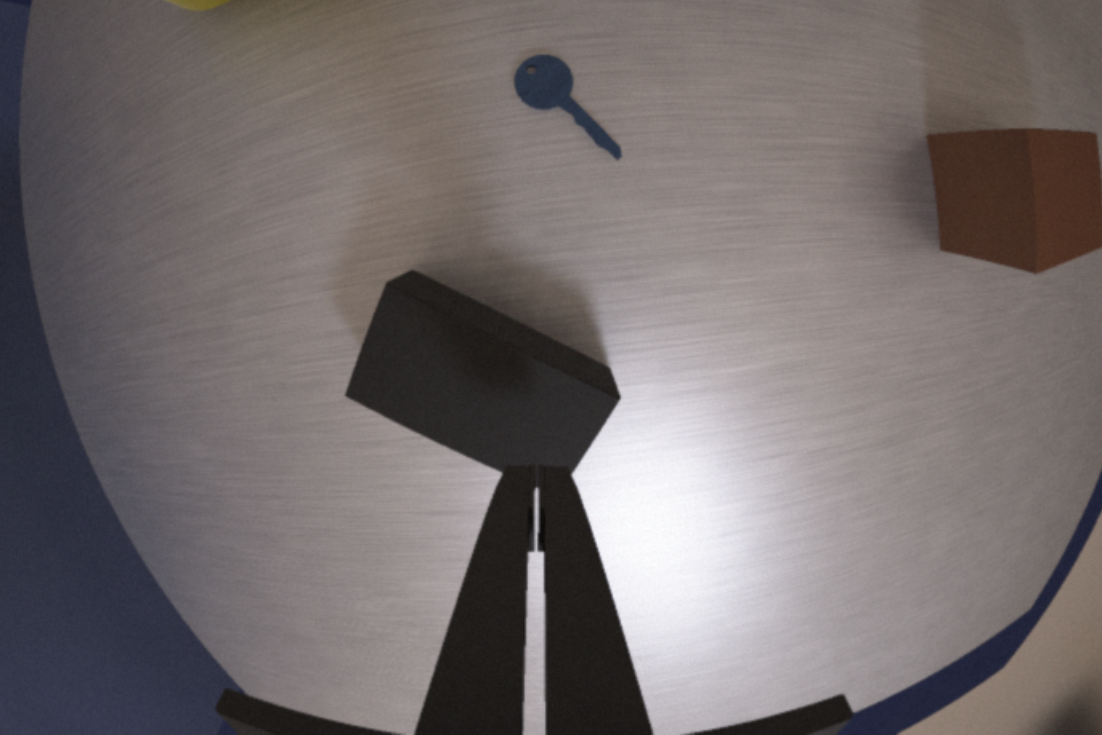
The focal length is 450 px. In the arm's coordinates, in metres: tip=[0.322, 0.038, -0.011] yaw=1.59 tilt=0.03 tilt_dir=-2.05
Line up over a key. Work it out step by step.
Key: pixel (557, 93)
Where the gripper would land: (538, 443)
Error right in the image ≈ 0.005 m
Error up in the image ≈ 0.129 m
Image right, in the arm's axes = (cos(yaw), sin(yaw)) = (cos(1.59), sin(1.59)) = (-0.019, 1.000)
Image up, in the arm's axes = (-sin(yaw), cos(yaw)) = (-1.000, -0.019)
Move = error right × image right + error up × image up = 0.005 × (-0.019, 1.000) + 0.129 × (-1.000, -0.019) = (-0.129, 0.003) m
Target = tip + move = (0.322, 0.038) + (-0.129, 0.003) = (0.193, 0.041) m
Length of the move = √((-0.129)² + 0.003²) = 0.129 m
Lined up to begin with (within 0.02 m)? 0.129 ≥ 0.02, so no
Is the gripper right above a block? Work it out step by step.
Block: pixel (998, 201)
Where the gripper would land: (538, 443)
Error right in the image ≈ 0.199 m
Error up in the image ≈ 0.110 m
Image right, in the arm's axes = (cos(yaw), sin(yaw)) = (cos(1.59), sin(1.59)) = (-0.019, 1.000)
Image up, in the arm's axes = (-sin(yaw), cos(yaw)) = (-1.000, -0.019)
Move = error right × image right + error up × image up = 0.199 × (-0.019, 1.000) + 0.110 × (-1.000, -0.019) = (-0.114, 0.197) m
Target = tip + move = (0.322, 0.038) + (-0.114, 0.197) = (0.208, 0.235) m
Length of the move = √((-0.114)² + 0.197²) = 0.228 m
Lined up (within 0.02 m)? 0.228 ≥ 0.02, so no
